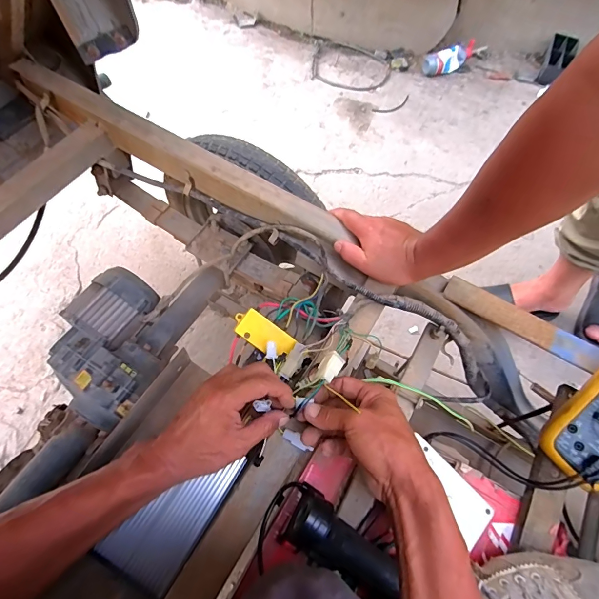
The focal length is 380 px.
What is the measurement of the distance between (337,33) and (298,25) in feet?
0.541

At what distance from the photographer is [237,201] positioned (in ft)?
1.850

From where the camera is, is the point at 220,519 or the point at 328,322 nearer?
the point at 220,519

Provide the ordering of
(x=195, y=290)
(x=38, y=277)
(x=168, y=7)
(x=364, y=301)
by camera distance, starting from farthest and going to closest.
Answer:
(x=168, y=7) → (x=38, y=277) → (x=195, y=290) → (x=364, y=301)

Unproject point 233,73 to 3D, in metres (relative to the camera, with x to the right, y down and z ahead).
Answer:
(-0.239, -0.824, 1.367)

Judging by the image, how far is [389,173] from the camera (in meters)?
1.164

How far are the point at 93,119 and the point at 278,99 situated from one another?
83.7 cm

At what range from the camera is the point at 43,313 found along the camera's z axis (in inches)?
39.19

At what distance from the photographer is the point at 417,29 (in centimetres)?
131.5

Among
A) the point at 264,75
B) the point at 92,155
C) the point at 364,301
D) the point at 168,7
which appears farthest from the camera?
the point at 168,7

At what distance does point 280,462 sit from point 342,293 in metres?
0.304

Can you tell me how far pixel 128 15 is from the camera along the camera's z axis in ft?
2.047

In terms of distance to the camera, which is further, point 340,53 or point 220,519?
point 340,53

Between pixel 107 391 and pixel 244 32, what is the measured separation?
1.492 meters

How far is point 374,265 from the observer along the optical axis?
0.474 m

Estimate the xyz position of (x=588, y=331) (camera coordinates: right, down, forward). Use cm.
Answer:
(69.9, 7.8, 90.7)

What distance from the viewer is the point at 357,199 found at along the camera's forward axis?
1.124 metres

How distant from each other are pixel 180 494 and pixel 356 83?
4.578 feet

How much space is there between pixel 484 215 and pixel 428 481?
0.251 metres

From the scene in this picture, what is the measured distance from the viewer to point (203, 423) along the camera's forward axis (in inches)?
14.03

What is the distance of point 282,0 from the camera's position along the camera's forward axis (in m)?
1.404

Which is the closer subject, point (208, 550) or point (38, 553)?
point (38, 553)

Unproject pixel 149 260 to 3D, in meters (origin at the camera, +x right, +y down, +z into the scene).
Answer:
(-0.422, -0.111, 1.059)
